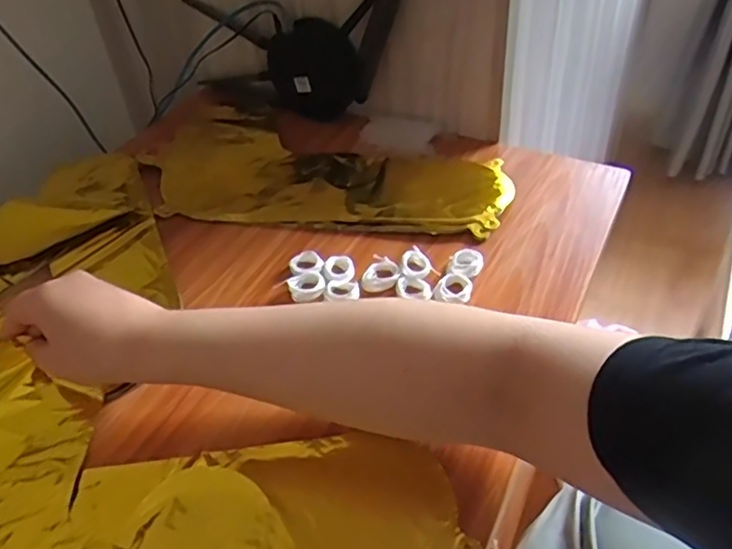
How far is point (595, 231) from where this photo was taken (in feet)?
1.98

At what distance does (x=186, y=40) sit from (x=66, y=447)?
54.9cm

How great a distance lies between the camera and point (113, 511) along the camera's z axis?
417mm

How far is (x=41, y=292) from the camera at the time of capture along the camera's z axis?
17.18 inches

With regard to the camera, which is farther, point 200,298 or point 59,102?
point 59,102

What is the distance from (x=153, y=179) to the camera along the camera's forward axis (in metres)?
0.69

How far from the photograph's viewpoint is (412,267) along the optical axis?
0.56 m

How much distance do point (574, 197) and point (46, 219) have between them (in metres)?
0.52

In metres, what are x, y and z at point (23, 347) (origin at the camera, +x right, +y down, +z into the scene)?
(-0.260, 0.055, 0.481)

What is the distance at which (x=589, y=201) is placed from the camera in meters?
0.61

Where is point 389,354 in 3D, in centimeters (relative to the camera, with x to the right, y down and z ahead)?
(1.4, 4.7, 38.1)

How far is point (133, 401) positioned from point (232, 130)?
0.41 meters

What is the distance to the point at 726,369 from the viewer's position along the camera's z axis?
285mm

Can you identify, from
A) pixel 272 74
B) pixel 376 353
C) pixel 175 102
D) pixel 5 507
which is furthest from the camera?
pixel 175 102

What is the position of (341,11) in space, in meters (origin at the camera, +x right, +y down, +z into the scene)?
(-0.027, -0.289, 0.691)

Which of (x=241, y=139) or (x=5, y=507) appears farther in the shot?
(x=241, y=139)

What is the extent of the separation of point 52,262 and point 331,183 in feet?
0.92

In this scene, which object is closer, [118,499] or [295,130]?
[118,499]

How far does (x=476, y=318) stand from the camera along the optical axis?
1.203 feet

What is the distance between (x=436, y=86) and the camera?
0.71 metres

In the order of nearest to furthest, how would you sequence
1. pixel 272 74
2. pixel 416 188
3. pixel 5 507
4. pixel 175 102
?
pixel 5 507 → pixel 416 188 → pixel 272 74 → pixel 175 102

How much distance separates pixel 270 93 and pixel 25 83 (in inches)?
12.19

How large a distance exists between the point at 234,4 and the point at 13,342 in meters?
0.47
